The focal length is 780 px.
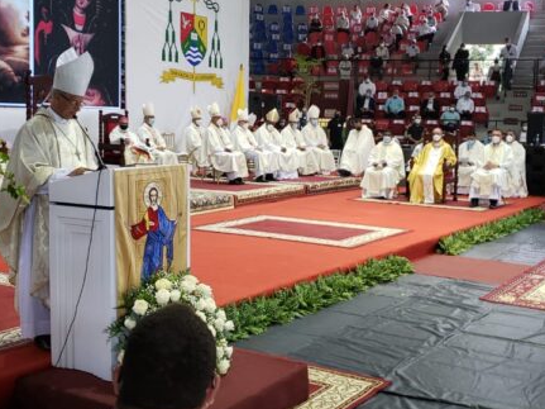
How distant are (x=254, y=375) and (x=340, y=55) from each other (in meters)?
19.6

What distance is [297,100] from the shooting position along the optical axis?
67.8 feet

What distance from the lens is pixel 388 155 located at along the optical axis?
12.2m

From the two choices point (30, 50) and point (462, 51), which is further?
point (462, 51)

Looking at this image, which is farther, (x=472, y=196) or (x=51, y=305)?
(x=472, y=196)

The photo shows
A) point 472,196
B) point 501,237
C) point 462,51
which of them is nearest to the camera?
point 501,237

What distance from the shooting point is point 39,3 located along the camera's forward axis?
11.9 meters

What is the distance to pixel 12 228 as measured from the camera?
3.87 meters

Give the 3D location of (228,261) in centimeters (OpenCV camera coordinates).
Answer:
(-36, 46, 641)

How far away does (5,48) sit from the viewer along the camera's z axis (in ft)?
37.2

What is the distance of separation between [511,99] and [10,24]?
42.5ft

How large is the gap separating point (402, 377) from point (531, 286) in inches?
104

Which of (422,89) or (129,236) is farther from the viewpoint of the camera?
(422,89)

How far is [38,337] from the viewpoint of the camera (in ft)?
12.8

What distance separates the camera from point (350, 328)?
5.07 metres

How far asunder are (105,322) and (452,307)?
304 centimetres

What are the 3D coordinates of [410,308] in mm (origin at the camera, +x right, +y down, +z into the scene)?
(993, 746, 5640)

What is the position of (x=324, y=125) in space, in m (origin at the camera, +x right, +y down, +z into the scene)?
(1.16, -1.75, 17.40)

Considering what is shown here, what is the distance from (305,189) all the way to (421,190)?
1.92 metres

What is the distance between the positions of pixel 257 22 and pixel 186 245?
809 inches

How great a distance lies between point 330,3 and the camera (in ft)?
78.5

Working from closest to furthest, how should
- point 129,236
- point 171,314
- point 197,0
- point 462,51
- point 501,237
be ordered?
1. point 171,314
2. point 129,236
3. point 501,237
4. point 197,0
5. point 462,51

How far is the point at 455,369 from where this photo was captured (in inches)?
169
